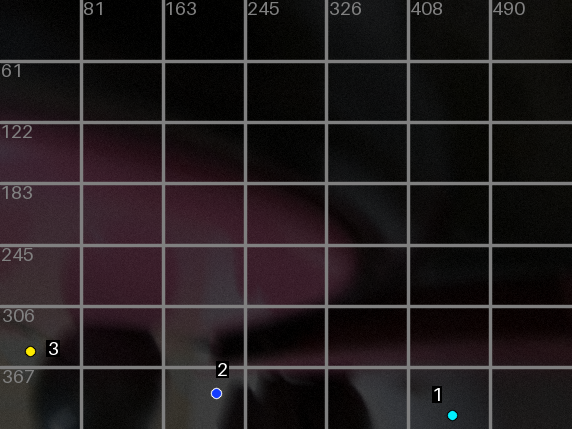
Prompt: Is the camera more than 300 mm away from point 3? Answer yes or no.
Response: yes

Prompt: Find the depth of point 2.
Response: 334 mm

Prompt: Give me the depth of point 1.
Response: 106 mm

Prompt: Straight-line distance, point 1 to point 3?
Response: 489 mm

